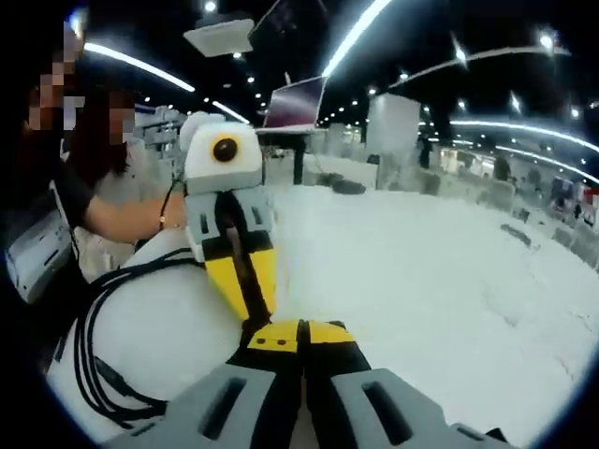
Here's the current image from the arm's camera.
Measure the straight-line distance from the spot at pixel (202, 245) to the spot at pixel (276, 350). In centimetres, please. 10.3
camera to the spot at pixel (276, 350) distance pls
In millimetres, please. 69
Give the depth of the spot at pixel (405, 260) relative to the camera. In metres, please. 0.217
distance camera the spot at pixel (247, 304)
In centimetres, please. 11.5
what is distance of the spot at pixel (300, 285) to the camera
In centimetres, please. 17.1
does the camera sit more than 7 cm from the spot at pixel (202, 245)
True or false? True
